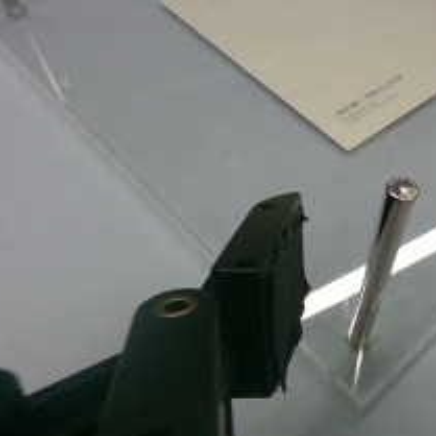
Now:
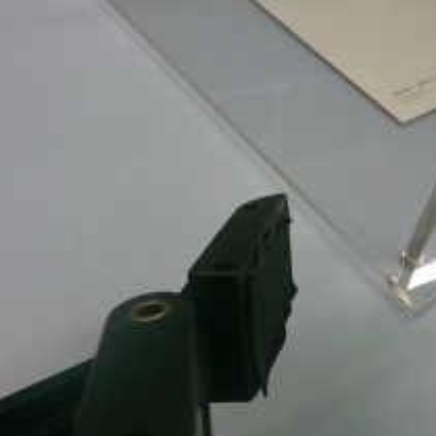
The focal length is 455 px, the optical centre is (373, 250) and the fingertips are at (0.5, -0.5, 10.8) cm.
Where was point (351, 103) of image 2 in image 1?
[285, 132]
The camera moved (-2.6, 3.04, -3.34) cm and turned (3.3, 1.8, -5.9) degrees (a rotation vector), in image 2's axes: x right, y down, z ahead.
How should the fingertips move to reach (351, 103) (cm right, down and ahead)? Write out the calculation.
Same point in image 1: (285, 132)
Lens distortion: small
Without the rotation = (285, 132) rotated by (-3.3, -1.8, 5.9) degrees = (283, 150)
Parallax in x = 283 - 351 = -68 px
Pixels from centre = 283 - 373 = -90 px
Depth = (focal length × move right - pixels from centre × move ahead) / parallax = (455 × (-2.6) - (-90) × (-3.34)) / (-68) = (-1183 - 300.6) / (-68) = -1483.6 / (-68) = 21.8 cm
Right of the camera = (x - centre x) × depth / focal length = (351 - 373) × 21.8 / 455 = -1.1 cm
Down from the camera = (y - centre y) × depth / focal length = (103 - 250) × 21.8 / 455 = -7.0 cm
Offset = (right, down, depth) - fingertips = (-1.1, -7.0, 21.8) - (0.5, -0.5, 10.8) = (-1.6, -6.5, 11.0) cm
Between the fingers? no
